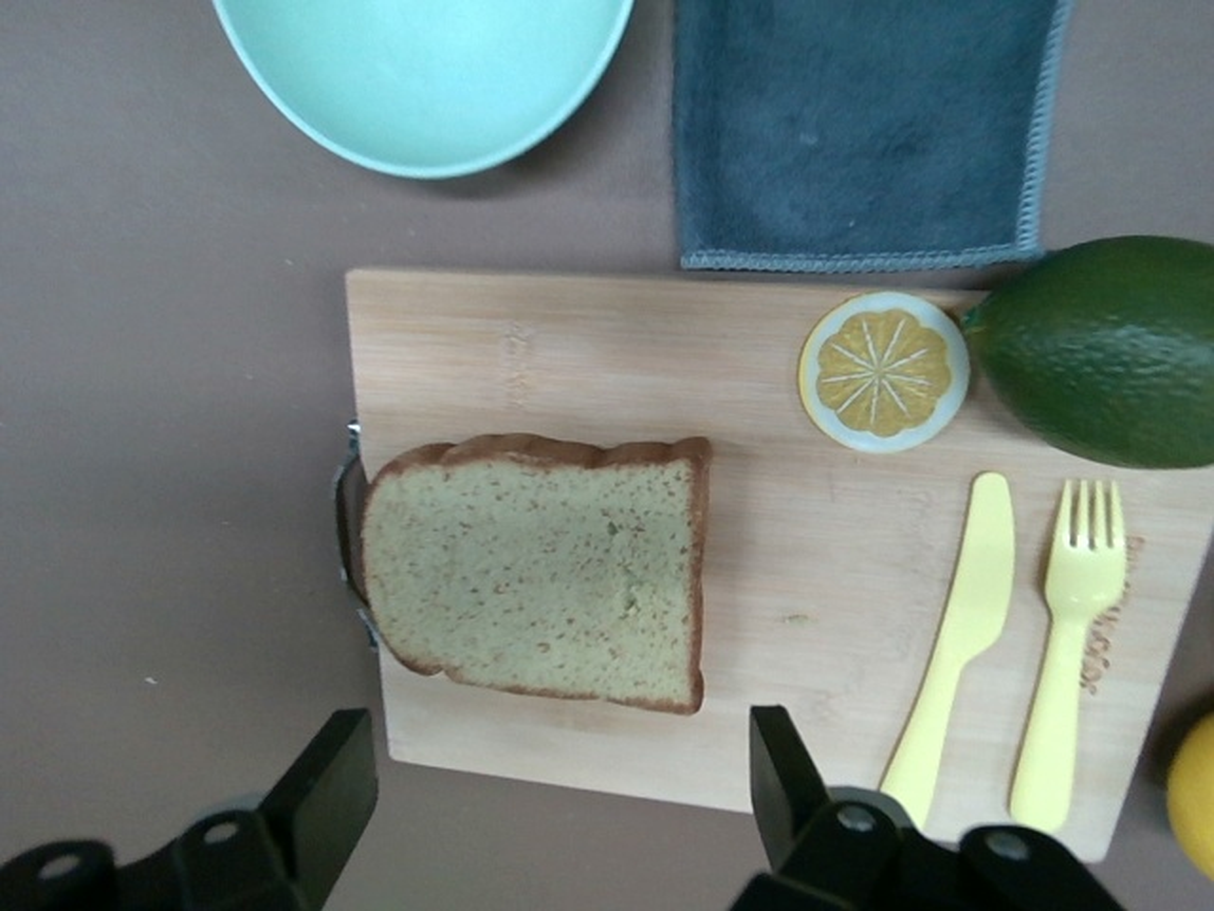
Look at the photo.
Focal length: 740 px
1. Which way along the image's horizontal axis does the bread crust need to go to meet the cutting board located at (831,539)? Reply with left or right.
Right.
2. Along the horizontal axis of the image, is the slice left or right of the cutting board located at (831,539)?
Left.
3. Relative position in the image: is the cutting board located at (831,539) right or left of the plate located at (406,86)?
Right.
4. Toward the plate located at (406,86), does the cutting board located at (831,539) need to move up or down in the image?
Up.
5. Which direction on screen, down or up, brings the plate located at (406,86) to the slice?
Down.
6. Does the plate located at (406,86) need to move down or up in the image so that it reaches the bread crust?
Down.
